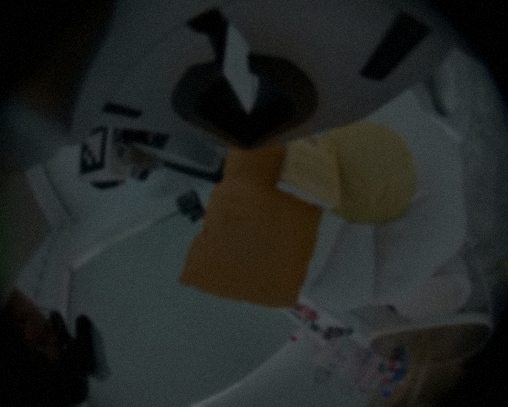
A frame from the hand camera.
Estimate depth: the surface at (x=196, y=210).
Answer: Estimated at 137.4 centimeters.
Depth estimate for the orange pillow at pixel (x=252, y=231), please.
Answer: Around 29.2 centimeters.
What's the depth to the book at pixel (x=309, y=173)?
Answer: The camera is 25.8 centimeters from the book at pixel (x=309, y=173).
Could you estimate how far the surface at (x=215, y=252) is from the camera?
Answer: 29.4 centimeters, roughly.
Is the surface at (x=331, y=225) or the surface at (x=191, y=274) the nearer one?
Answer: The nearer one is the surface at (x=191, y=274).
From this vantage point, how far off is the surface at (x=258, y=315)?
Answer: The camera is 61.9 centimeters from the surface at (x=258, y=315).
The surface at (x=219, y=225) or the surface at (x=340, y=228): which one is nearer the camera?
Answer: It looks like the surface at (x=219, y=225) is nearer.
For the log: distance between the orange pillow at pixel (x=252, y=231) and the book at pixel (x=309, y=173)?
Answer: approx 19.2 centimeters
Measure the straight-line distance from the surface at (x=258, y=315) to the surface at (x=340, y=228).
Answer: It's about 72.1 centimeters.
